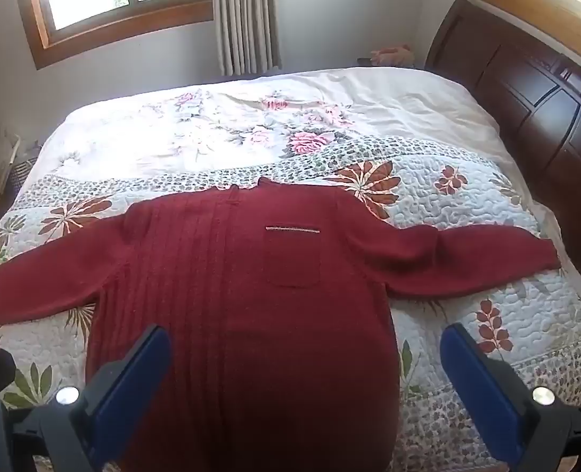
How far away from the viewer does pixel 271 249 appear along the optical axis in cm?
49.1

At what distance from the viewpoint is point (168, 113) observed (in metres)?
1.243

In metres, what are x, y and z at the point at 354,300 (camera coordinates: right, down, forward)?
(0.092, 0.093, 0.461)

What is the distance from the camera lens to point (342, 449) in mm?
379

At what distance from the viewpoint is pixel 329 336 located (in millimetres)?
423

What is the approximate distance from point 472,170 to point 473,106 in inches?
22.39

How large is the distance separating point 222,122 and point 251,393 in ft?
3.366

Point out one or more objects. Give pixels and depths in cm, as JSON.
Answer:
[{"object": "dark red knitted sweater", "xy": [251, 315], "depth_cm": 42.9}]

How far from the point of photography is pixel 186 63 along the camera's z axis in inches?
73.67

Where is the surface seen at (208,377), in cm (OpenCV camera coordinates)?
(-10.6, 18.0, 38.2)

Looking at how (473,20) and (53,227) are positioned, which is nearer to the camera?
(53,227)

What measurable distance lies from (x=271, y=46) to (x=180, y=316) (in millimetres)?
1801

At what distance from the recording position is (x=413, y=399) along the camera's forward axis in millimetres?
423

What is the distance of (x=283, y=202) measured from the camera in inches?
21.76

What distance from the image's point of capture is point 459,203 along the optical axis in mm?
592

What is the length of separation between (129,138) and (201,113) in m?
0.311

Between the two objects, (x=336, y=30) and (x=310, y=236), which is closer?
(x=310, y=236)
